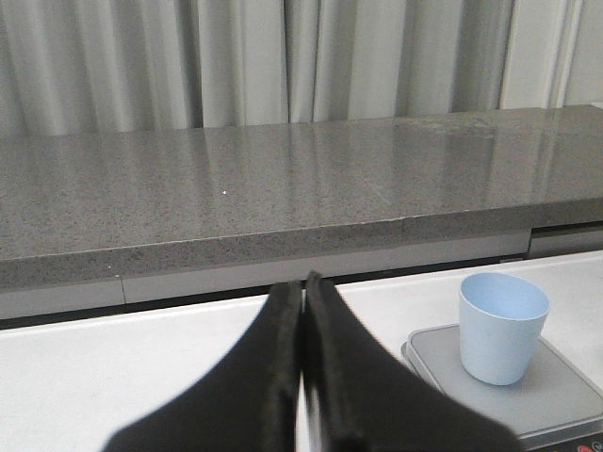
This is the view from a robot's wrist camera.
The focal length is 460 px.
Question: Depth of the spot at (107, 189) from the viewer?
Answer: Approximately 29.7 inches

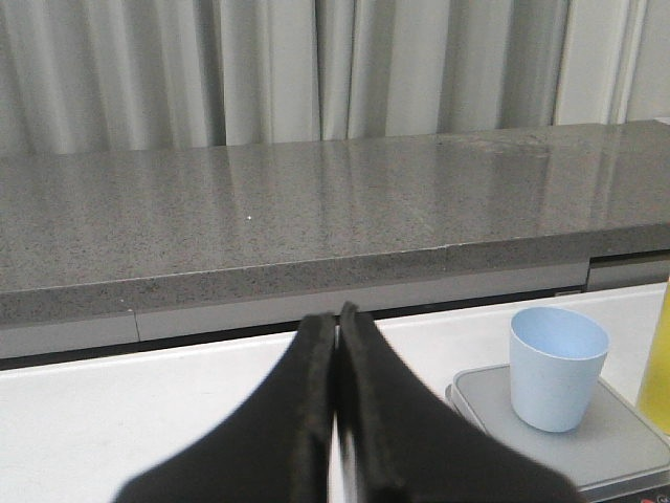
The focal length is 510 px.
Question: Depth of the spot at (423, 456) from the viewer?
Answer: Approximately 2.5 inches

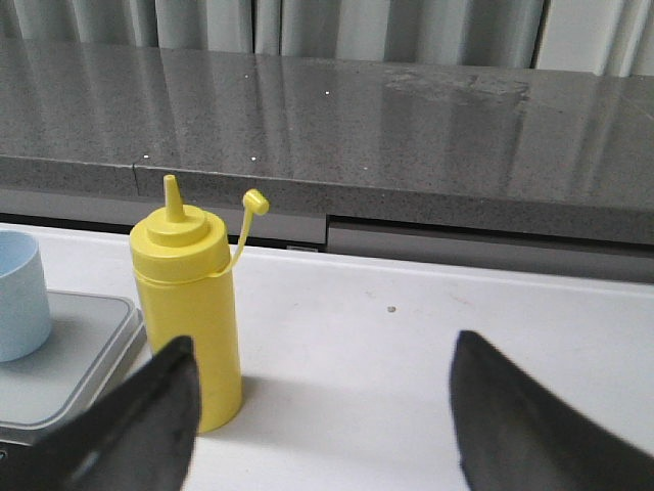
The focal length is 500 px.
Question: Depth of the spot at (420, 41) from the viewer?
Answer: Approximately 42.9 inches

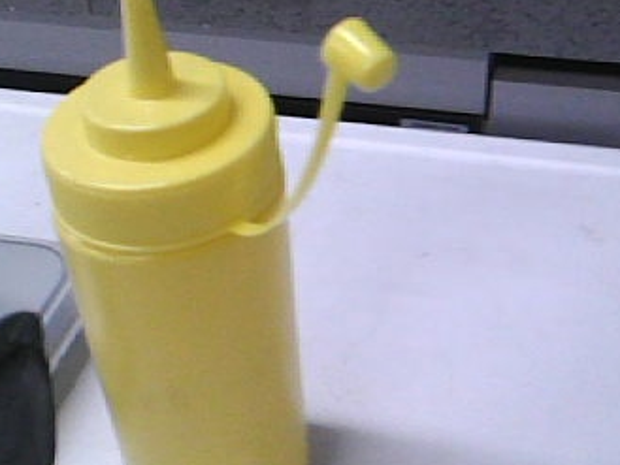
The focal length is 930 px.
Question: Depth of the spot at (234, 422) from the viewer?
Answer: Approximately 11.5 inches

